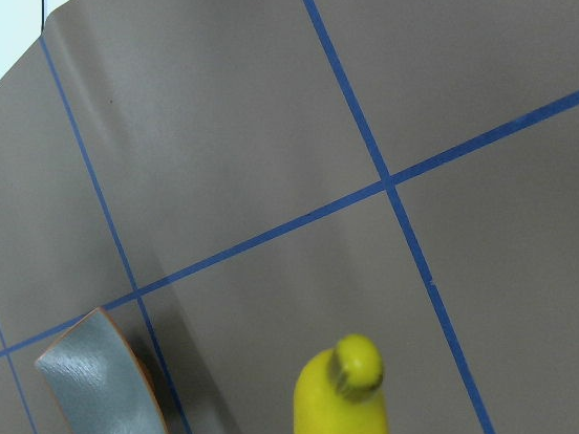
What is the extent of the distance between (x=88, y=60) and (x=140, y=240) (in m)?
0.254

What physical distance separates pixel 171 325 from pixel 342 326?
25.7 centimetres

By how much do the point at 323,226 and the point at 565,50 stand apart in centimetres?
26.3

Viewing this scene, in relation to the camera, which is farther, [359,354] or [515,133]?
[515,133]

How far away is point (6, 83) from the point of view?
773 mm

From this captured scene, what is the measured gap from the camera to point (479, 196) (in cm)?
41.8

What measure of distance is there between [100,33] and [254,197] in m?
0.318

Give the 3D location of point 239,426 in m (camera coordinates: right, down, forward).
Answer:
(-0.063, 0.264, 0.609)

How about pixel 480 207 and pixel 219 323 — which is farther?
pixel 219 323

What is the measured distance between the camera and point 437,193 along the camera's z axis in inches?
17.20

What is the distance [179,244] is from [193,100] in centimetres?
18.1

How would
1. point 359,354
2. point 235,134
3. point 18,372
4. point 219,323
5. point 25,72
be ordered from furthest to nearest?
point 18,372
point 25,72
point 219,323
point 235,134
point 359,354

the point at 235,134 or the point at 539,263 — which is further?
the point at 235,134

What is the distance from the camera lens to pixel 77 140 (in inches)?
27.48

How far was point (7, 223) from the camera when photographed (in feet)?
2.716

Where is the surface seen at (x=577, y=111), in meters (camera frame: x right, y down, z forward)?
(0.223, -0.082, 0.371)

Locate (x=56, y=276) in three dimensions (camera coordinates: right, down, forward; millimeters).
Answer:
(-371, 94, 776)

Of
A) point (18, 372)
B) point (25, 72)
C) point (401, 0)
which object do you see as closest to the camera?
point (401, 0)

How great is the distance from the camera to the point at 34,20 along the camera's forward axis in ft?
2.546

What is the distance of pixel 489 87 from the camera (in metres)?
0.402

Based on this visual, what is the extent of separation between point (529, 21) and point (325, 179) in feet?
0.736

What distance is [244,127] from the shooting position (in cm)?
54.0

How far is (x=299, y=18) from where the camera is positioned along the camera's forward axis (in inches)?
19.11
